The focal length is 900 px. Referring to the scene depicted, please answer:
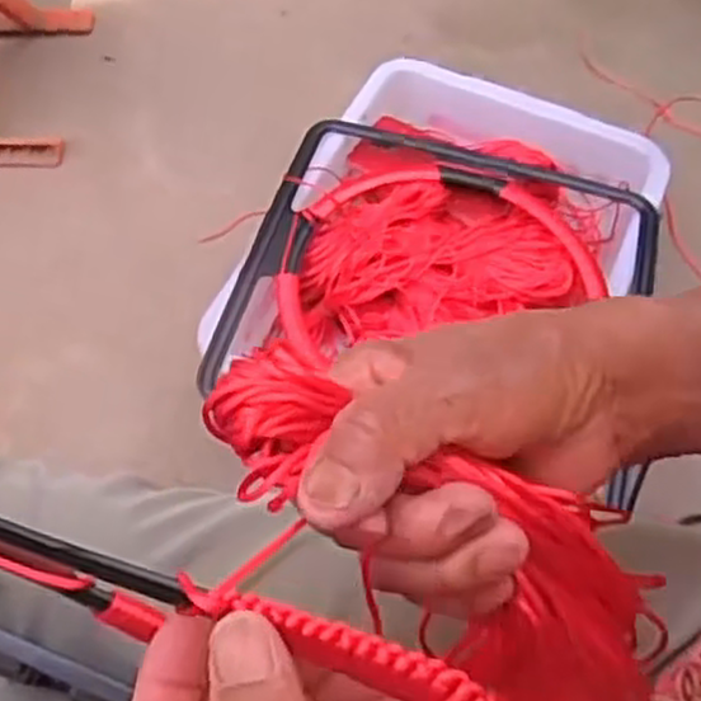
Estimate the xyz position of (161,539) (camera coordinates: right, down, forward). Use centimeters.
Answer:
(-9.1, 8.6, 44.2)

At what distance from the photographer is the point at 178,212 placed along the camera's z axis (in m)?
0.96

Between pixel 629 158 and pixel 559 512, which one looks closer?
pixel 559 512

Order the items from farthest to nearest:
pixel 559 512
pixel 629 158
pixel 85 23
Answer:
pixel 85 23, pixel 629 158, pixel 559 512

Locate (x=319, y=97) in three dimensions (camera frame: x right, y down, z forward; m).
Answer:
(-0.038, -0.316, 1.088)

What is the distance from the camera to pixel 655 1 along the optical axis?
1.19m

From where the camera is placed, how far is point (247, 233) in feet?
3.08

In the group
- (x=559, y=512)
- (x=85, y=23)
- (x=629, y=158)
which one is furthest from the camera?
(x=85, y=23)

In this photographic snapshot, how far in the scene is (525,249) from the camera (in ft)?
2.76

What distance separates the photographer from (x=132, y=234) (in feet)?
3.08

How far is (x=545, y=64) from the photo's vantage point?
3.800 ft

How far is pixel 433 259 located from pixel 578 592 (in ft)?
1.84

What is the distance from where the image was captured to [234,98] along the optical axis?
1.06 meters

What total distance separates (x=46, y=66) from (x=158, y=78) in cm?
14.2

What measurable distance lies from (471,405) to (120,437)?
2.043 feet

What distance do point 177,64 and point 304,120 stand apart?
0.595 ft

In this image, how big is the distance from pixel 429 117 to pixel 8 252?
468 millimetres

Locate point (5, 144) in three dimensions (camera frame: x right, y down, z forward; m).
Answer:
(-0.399, -0.236, 0.978)

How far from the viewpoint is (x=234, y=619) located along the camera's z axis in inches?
9.69

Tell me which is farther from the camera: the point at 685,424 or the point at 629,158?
the point at 629,158

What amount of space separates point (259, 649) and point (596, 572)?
0.387 feet

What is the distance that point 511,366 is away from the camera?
0.30 metres
